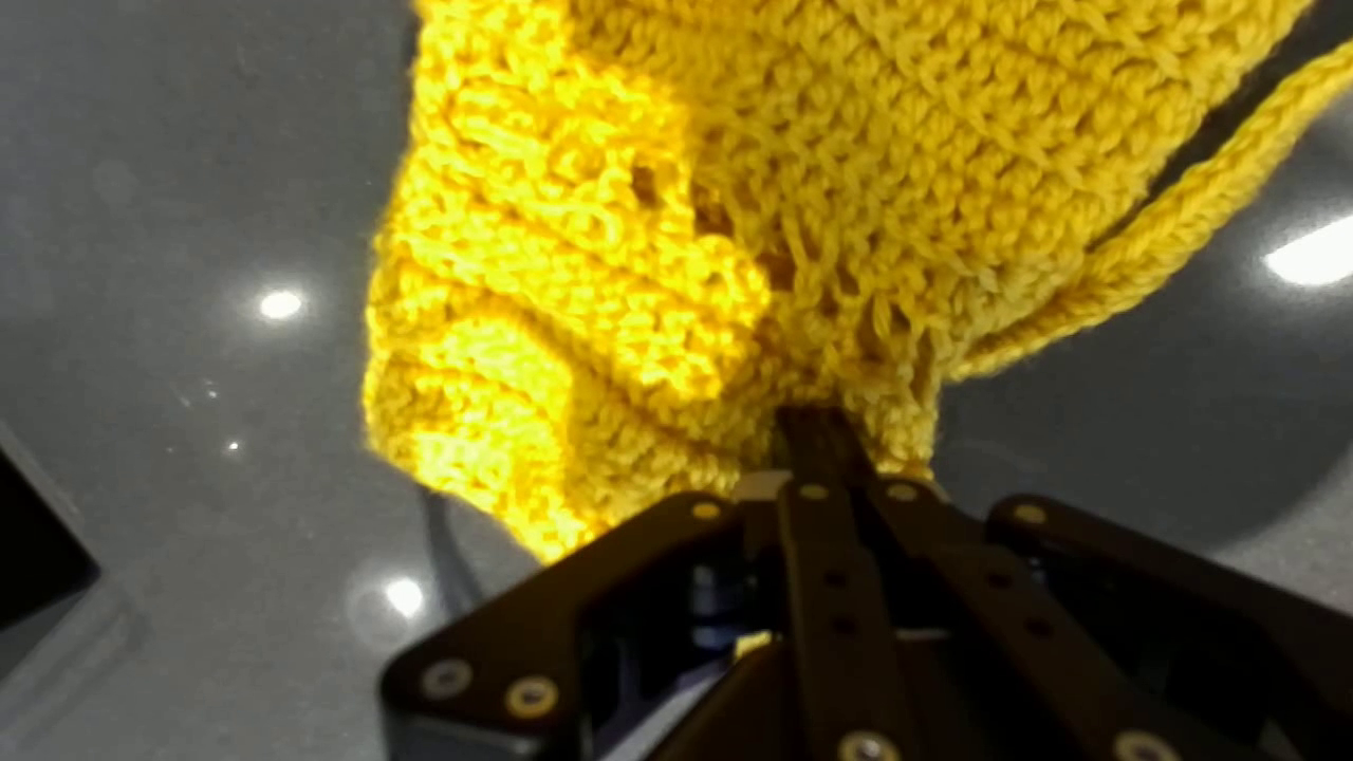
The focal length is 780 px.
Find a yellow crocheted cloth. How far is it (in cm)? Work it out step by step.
Position in the image: (754, 204)
Endpoints: (373, 280), (1164, 280)
Span in pixels = 1164 - 373 = 791 px
Physical span: about 17.0 cm
Distance = focal length * physical span / span in pixels = 780 * 17.0 / 791 = 16.8 cm
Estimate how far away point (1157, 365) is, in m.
0.173
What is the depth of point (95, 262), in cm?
23.5
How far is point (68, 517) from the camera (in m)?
0.263
